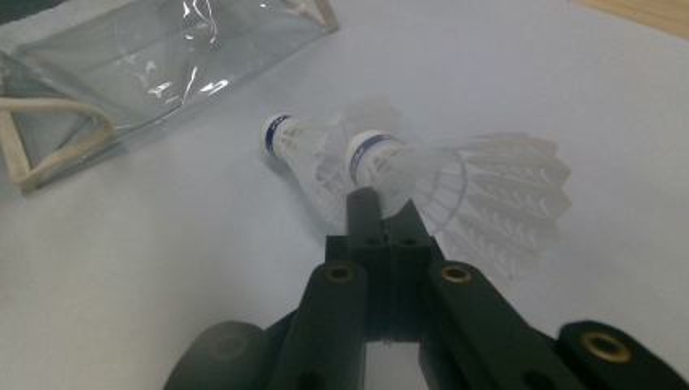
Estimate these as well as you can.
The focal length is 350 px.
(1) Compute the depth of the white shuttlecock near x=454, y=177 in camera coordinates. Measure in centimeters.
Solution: ~14.2 centimeters
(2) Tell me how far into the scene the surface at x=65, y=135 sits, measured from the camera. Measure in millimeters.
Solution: ~242 millimeters
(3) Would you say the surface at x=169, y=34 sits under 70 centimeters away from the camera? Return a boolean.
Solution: True
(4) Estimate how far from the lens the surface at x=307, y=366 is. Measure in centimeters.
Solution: ~4.9 centimeters
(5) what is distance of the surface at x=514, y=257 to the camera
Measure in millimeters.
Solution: ~140 millimeters
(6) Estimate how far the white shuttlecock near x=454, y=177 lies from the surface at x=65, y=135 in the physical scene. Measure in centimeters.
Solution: ~25.9 centimeters
